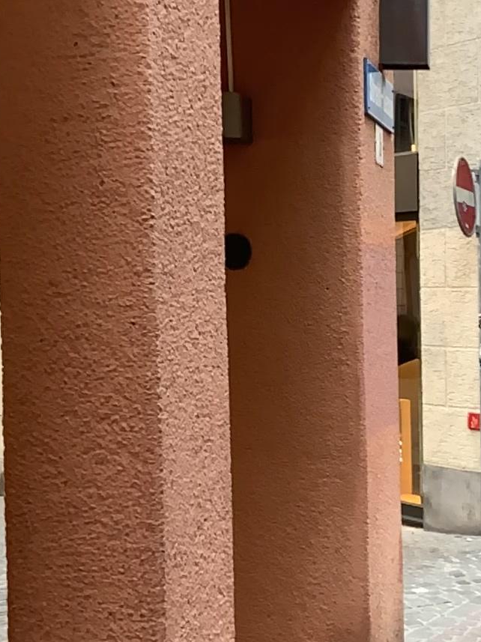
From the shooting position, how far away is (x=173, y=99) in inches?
88.1

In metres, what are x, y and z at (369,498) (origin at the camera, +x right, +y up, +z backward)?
(0.49, -0.67, -4.53)

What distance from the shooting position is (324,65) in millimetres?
4390

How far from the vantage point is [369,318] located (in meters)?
4.45

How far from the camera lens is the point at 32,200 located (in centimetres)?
210

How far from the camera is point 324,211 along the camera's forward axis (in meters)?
4.44

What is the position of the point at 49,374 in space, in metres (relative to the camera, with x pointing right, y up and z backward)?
(-0.33, -0.09, -2.12)

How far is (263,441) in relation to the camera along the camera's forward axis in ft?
15.1

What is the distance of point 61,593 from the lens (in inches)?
83.8

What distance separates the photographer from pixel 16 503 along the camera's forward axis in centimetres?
217

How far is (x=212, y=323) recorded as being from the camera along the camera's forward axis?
7.65ft

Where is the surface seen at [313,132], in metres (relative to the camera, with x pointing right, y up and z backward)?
(0.27, 0.70, -4.43)
